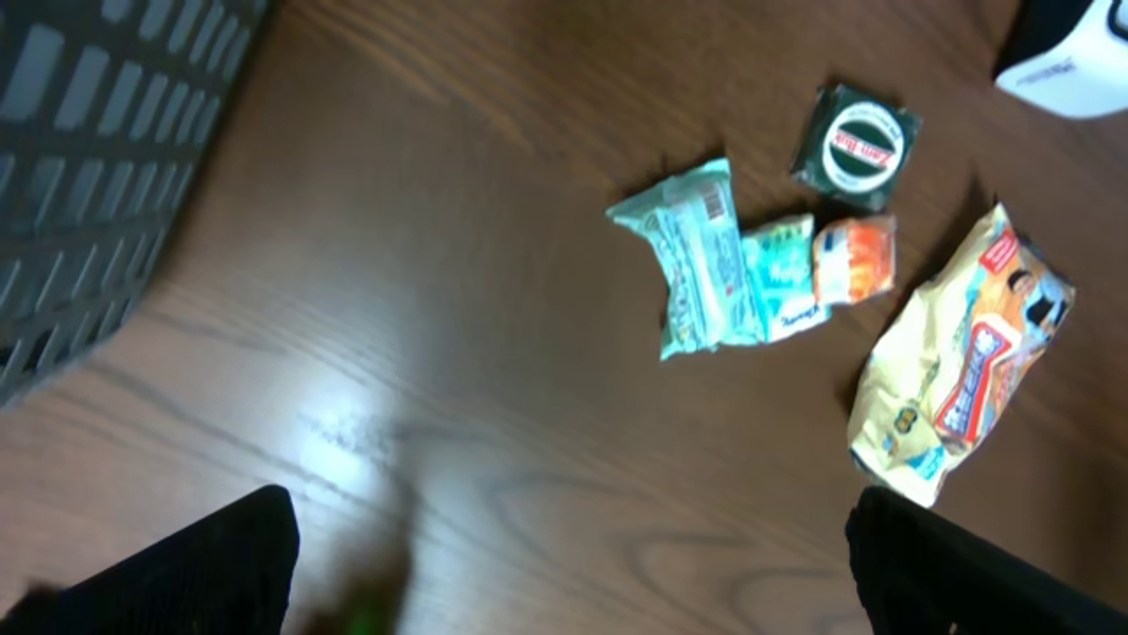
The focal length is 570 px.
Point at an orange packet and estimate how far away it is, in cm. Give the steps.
Location: (853, 260)
Endpoints: (853, 219), (853, 304)
Span in the image = 304 - 219 = 85 px
True span ≈ 5.4 cm
Distance = focal length * true span / span in the image = 570 * 5.4 / 85 = 36.2 cm
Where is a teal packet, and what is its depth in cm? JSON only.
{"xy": [702, 279], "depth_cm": 35.9}
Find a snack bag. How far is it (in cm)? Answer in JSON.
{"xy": [954, 360], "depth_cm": 39.4}
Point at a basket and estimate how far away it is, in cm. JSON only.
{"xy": [89, 143], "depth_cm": 20.1}
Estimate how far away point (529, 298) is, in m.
0.38
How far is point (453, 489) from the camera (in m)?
0.39
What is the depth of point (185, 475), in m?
0.36
